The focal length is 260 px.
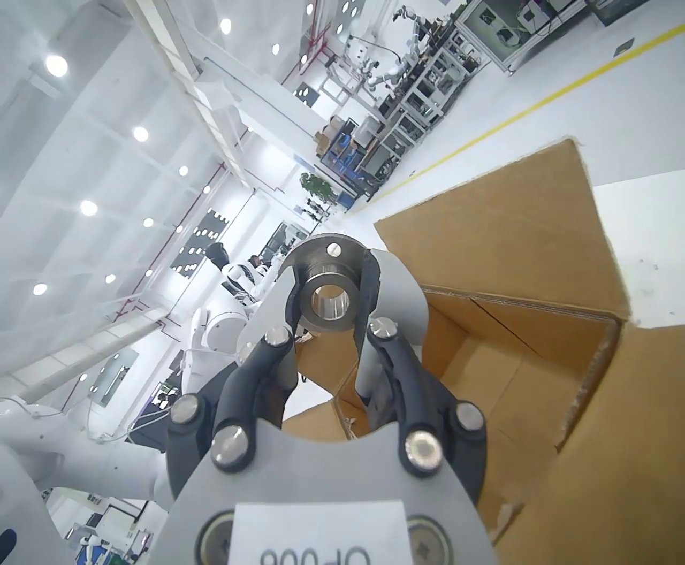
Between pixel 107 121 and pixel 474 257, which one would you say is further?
pixel 107 121

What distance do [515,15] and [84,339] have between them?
28.590 ft

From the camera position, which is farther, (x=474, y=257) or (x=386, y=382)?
(x=474, y=257)

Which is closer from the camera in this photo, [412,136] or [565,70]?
[565,70]

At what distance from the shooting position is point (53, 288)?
416.8 cm

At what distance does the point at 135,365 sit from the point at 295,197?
18.678ft

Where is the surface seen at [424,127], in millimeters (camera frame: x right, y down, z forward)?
(1670, -2713, 4518)

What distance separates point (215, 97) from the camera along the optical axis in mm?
3847

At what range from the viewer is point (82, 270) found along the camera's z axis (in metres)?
4.550

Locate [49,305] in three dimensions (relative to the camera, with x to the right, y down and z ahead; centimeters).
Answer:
(-500.9, 51.3, 428.3)

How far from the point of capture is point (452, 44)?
3863 mm

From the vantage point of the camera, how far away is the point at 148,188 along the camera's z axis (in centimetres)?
487.3

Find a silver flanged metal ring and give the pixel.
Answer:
[327,300]

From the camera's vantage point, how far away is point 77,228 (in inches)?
156.22

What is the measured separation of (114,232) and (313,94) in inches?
209.07

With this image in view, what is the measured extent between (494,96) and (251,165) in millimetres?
5664

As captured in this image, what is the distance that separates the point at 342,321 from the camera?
0.429 ft

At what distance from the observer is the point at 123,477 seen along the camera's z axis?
1.442 feet
